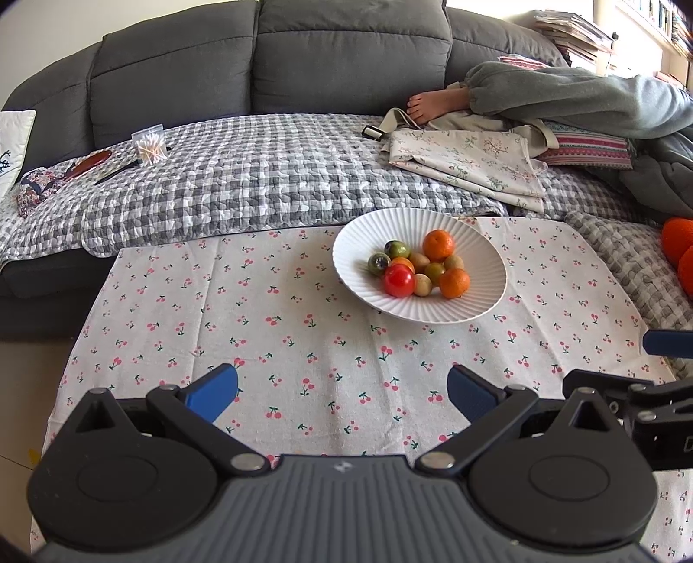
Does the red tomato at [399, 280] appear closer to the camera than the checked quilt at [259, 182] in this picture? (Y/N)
Y
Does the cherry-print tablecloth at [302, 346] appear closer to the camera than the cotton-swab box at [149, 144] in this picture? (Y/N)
Y
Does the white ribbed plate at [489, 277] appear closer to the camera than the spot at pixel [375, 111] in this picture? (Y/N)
Y
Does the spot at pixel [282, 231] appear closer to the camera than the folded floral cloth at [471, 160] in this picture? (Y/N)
Y
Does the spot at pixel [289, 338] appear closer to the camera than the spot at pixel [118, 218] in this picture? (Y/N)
Y
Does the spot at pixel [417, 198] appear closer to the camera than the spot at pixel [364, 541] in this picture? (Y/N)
N
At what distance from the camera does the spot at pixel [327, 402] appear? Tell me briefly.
The range from the camera to the spot at pixel [327, 402] is 28.8 centimeters.
